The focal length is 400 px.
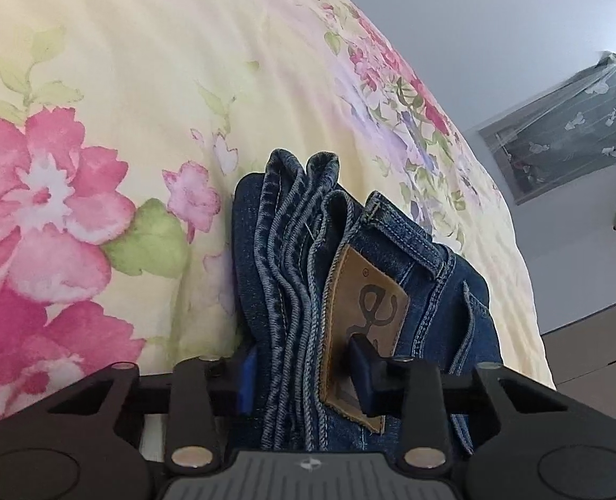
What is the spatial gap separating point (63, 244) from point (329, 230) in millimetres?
111

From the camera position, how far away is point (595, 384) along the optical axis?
2.226 metres

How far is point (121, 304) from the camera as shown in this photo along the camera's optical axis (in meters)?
0.119

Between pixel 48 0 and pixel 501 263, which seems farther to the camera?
pixel 501 263

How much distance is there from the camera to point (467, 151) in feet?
2.633

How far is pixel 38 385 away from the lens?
0.086 m

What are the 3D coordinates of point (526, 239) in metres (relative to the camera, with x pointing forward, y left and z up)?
(2.848, -1.765, 0.080)

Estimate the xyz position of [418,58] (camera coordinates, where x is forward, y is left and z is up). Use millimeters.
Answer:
(1718, -542, 936)

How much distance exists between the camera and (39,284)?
0.098 meters

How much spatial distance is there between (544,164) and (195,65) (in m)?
2.680

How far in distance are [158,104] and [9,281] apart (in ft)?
0.364

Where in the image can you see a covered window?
[567,142]

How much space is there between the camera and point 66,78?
128 millimetres

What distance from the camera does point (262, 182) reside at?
17.8 cm

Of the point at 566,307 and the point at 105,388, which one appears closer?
the point at 105,388

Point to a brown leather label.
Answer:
(360, 308)

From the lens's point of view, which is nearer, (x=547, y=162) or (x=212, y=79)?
(x=212, y=79)

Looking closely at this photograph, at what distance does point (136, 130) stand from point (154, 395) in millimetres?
115

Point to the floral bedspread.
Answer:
(68,79)

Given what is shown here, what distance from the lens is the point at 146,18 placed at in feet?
0.578
